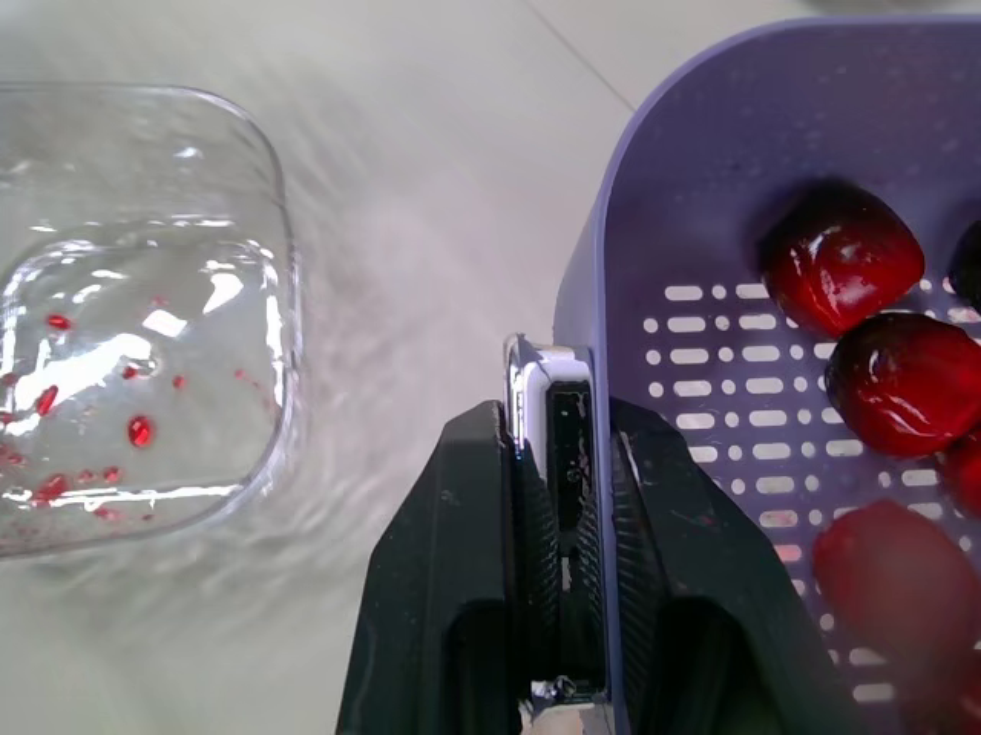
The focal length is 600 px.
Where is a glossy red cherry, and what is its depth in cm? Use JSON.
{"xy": [839, 261], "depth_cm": 11.9}
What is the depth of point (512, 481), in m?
0.075
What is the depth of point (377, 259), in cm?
27.1
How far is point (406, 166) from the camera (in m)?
0.288
